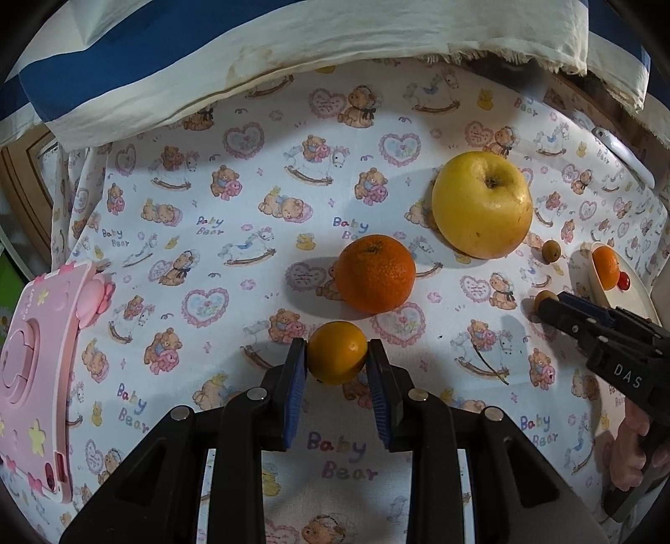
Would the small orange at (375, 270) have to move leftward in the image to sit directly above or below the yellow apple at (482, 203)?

No.

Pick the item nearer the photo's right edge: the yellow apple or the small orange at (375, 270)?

The yellow apple.

